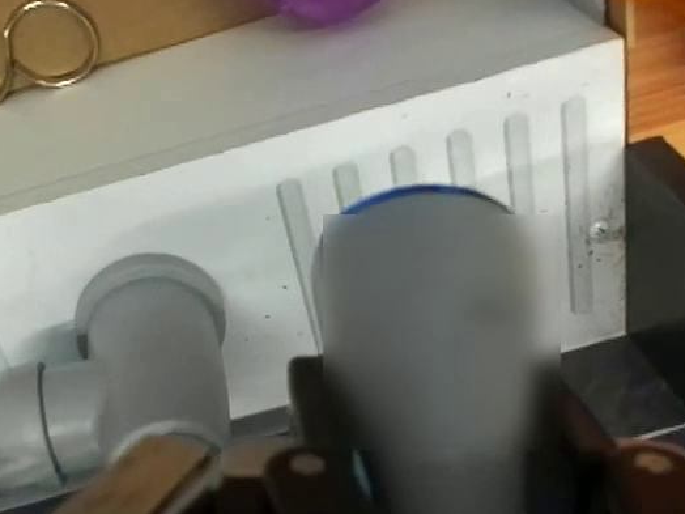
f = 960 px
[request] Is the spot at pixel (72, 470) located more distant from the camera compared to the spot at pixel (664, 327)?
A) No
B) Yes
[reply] A
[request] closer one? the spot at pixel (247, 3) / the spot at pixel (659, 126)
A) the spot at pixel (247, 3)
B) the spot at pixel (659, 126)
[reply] B
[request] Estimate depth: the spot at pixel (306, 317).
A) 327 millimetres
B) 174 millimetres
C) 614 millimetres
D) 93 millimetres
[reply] A
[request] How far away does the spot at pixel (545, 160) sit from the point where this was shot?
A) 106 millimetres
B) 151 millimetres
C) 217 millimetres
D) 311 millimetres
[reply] D
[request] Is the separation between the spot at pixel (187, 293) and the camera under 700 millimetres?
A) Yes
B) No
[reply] A
